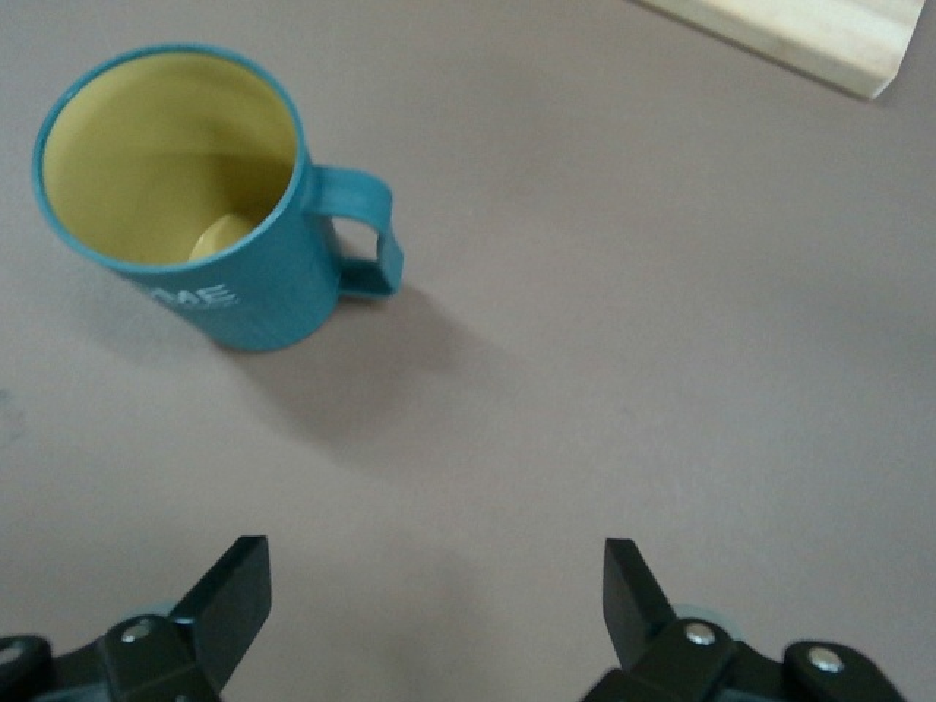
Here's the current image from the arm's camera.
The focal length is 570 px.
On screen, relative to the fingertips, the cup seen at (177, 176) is higher.
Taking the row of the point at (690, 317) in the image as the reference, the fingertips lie below it.
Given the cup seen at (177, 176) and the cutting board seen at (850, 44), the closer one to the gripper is the cup.
